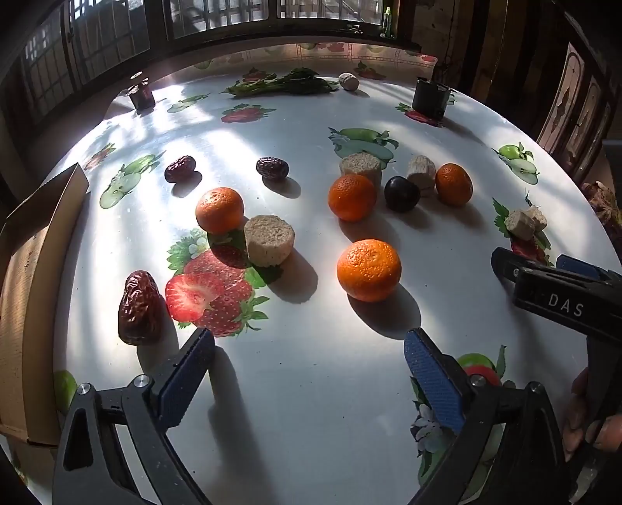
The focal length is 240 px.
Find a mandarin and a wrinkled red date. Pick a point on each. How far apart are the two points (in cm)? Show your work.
Mandarin: pixel (370, 265), depth ~ 11.2 cm
Wrinkled red date: pixel (141, 302), depth ~ 10.1 cm
Offset in the image plane ~ 11.8 cm
Depth offset = 11.2 - 10.1 = 1.1 cm
Total distance = sqrt(offset in the image plane**2 + depth offset**2) = sqrt(11.8**2 + 1.1**2) = 11.9 cm
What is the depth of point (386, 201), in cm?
16.8
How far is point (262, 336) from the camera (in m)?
0.116
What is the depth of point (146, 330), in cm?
9.8
